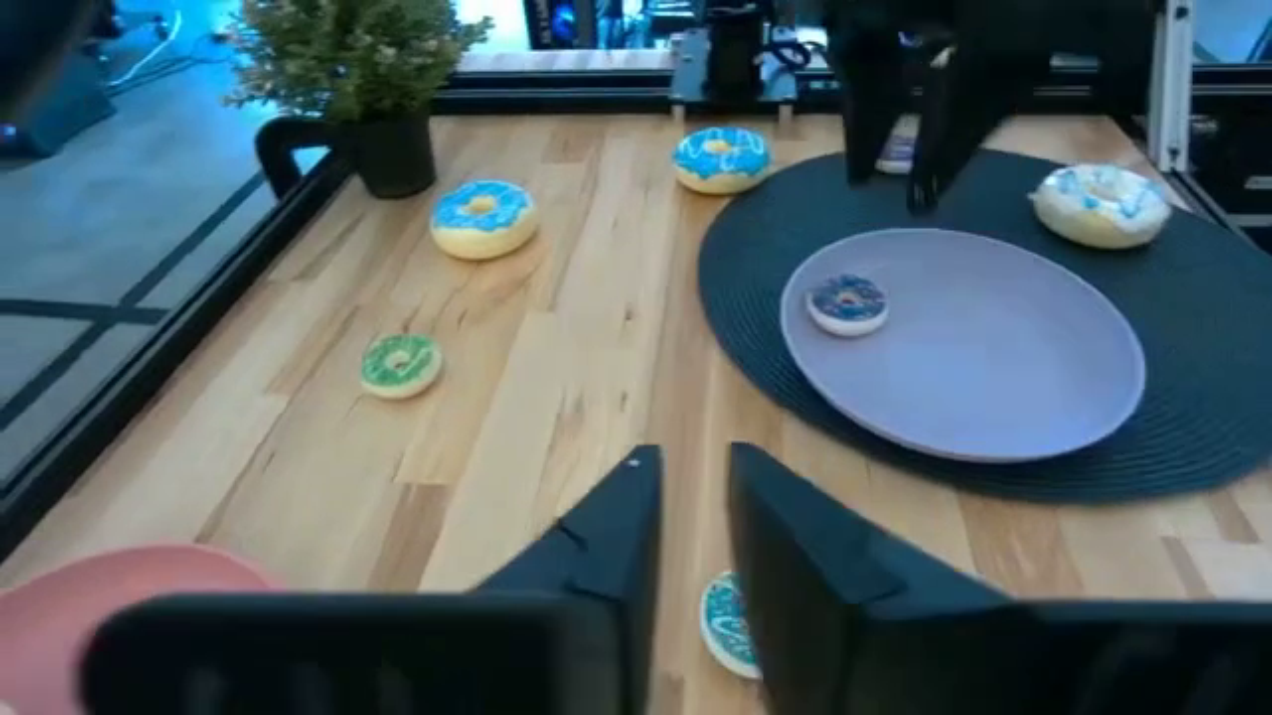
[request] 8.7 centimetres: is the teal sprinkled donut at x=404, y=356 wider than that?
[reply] nope
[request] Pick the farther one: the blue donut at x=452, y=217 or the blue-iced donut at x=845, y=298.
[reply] The farther one is the blue donut.
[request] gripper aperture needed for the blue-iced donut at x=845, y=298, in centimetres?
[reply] 5.0 centimetres wide.
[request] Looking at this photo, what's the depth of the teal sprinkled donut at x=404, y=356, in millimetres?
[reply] Estimated at 405 millimetres.
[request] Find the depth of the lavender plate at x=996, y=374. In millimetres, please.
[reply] I'd say 376 millimetres.
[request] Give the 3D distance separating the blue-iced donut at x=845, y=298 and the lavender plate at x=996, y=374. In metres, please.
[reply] I'd say 0.098 metres.
